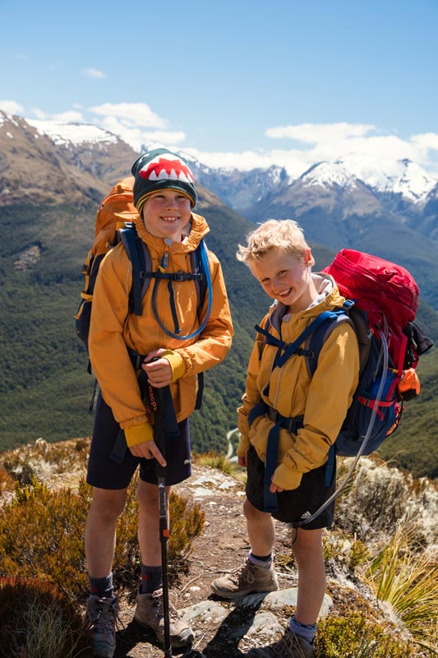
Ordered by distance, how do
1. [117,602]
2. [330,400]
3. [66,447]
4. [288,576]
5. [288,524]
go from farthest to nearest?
[66,447], [288,524], [288,576], [117,602], [330,400]

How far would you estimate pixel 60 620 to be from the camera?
8.30 ft

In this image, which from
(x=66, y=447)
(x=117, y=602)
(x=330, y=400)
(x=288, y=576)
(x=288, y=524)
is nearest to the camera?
(x=330, y=400)

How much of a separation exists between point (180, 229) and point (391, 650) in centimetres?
273

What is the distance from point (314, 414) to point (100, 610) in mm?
1734

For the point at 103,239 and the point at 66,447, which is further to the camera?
the point at 66,447

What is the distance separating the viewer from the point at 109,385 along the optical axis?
2672 millimetres

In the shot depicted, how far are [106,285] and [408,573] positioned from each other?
11.4ft

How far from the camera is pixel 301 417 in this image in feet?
8.96

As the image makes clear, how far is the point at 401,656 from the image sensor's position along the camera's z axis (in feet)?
9.14

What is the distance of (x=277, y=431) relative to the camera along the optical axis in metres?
2.74

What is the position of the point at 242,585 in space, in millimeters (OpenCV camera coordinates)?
(167, 1799, 3396)

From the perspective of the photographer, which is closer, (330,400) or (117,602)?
(330,400)

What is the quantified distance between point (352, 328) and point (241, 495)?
148 inches

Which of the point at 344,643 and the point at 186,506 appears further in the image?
the point at 186,506

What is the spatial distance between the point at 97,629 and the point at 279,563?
162 centimetres

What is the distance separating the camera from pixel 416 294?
277 cm

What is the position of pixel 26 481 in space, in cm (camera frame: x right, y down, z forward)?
(-261, 207, 655)

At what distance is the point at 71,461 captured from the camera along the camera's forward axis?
734 centimetres

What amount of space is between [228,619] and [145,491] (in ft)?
3.45

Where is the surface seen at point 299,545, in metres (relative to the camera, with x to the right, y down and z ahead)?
(0.47, 1.26, 2.81)

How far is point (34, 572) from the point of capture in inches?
133

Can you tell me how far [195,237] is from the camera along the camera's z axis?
292 centimetres
